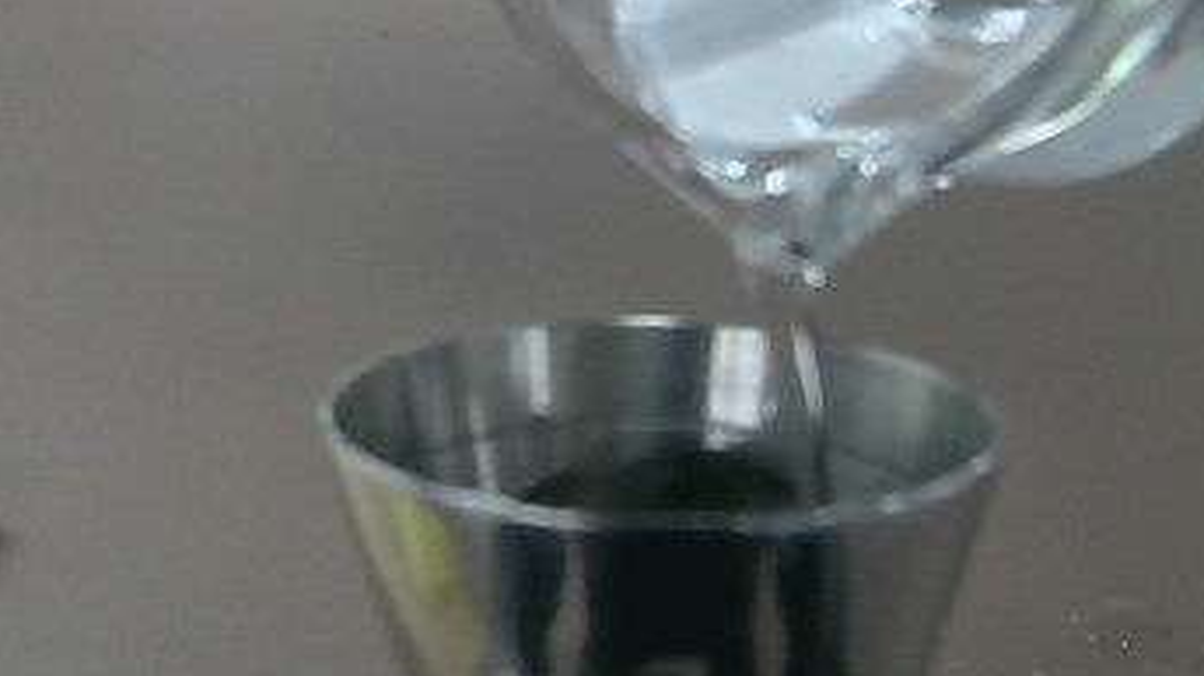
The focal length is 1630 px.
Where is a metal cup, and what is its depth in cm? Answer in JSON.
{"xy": [666, 660], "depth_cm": 10.1}
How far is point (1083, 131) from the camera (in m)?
0.12
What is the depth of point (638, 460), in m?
0.14
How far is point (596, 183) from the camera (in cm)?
46.4
